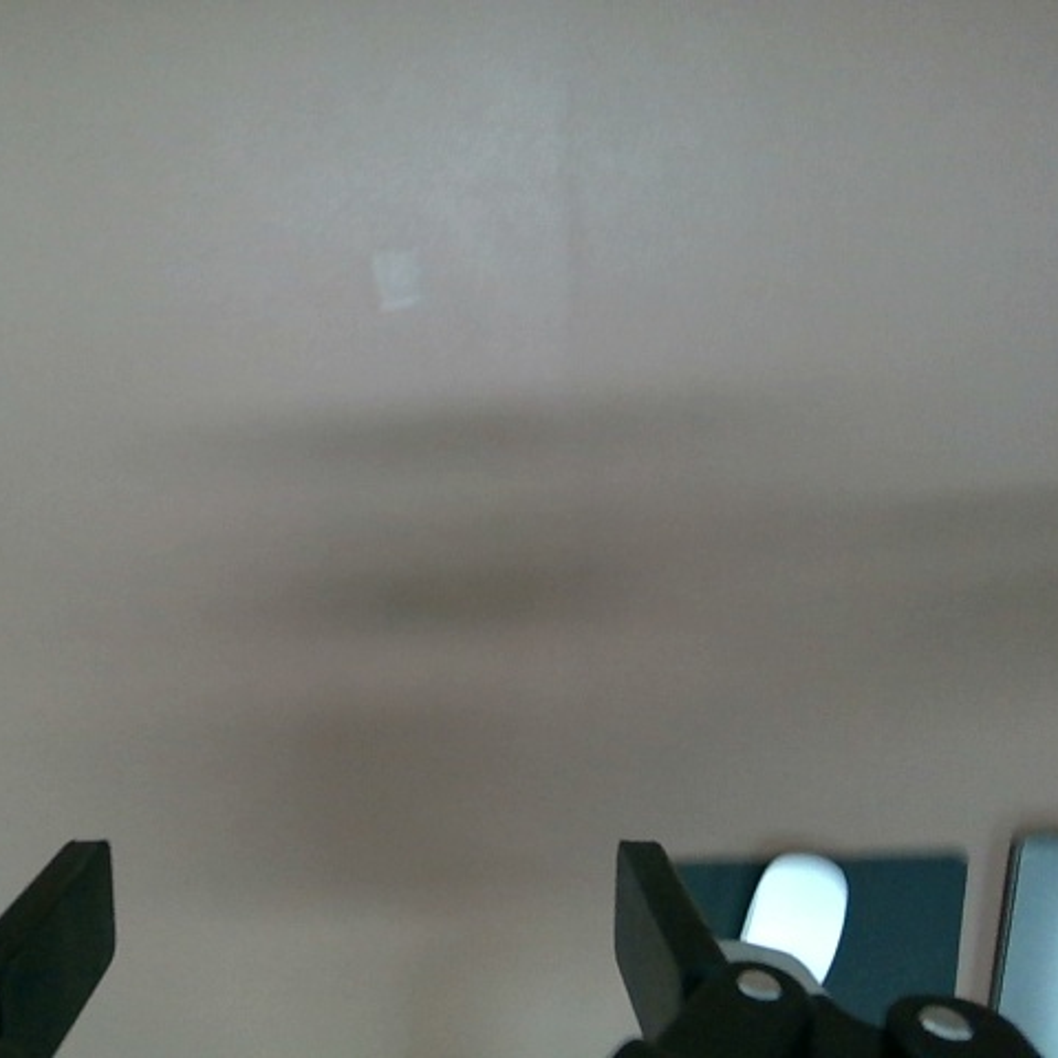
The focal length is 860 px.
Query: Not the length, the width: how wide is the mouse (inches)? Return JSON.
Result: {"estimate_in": 2.5}
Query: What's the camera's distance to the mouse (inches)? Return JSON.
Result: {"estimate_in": 21.6}
